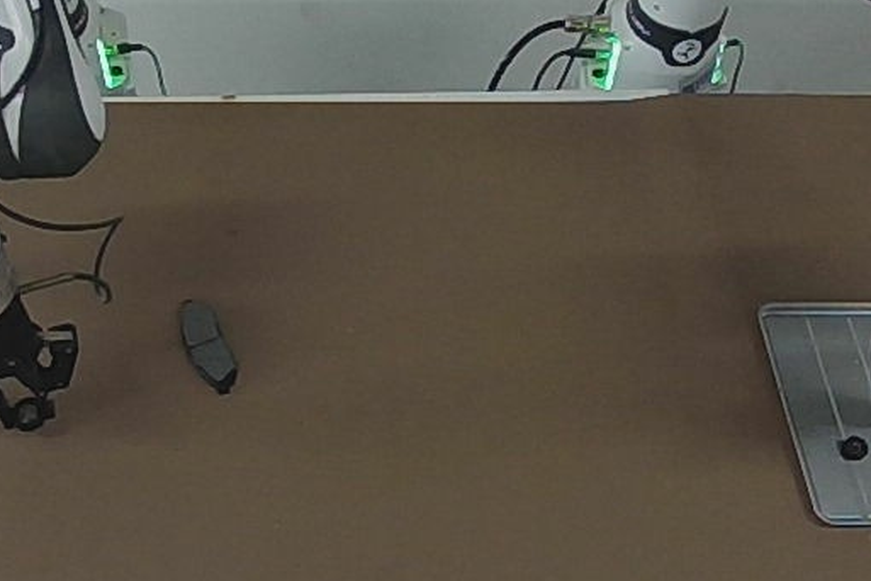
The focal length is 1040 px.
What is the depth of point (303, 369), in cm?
102.4
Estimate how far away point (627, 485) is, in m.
0.960
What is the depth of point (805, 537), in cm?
92.7
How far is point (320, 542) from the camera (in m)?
0.921
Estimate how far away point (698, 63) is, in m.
1.353
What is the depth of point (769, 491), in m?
0.950
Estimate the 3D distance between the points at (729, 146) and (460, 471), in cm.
52.7
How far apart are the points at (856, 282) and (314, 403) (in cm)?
58.3
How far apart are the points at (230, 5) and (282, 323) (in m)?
1.041
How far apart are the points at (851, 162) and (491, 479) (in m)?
0.595
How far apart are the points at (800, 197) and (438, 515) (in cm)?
56.4
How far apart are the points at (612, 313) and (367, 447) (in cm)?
29.7
